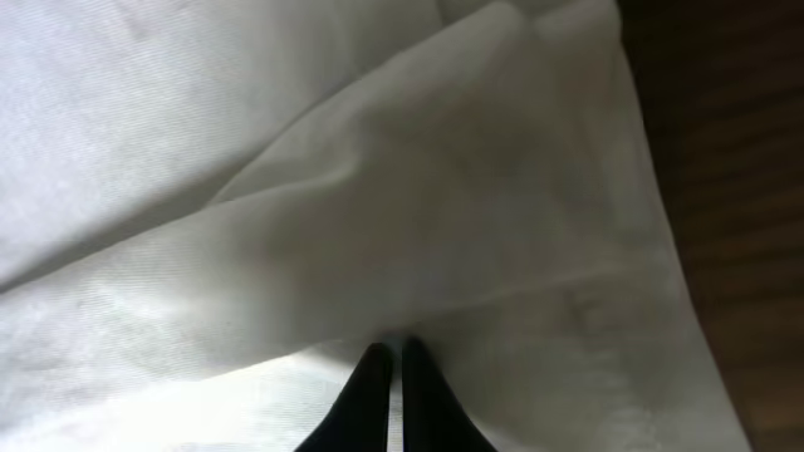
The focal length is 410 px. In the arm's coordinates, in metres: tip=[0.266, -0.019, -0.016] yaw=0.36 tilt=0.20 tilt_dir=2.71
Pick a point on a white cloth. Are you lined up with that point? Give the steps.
White cloth: at (440, 214)
Going straight down, the gripper lands at: (397, 373)
Offset right in the image ~ 0.009 m
Offset up in the image ~ 0.038 m
Image right, in the arm's axes = (cos(yaw), sin(yaw)) = (cos(0.36), sin(0.36)) = (0.936, 0.352)
Image up, in the arm's axes = (-sin(yaw), cos(yaw)) = (-0.352, 0.936)
Move = offset right * image right + offset up * image up = 0.009 * (0.936, 0.352) + 0.038 * (-0.352, 0.936) = (-0.005, 0.039) m
Target = tip + move = (0.266, -0.019) + (-0.005, 0.039) = (0.261, 0.020) m
Distance to move = sqrt((-0.005)**2 + 0.039**2) = 0.039 m
Lined up (within 0.02 m)? 0.039 >= 0.02, so no
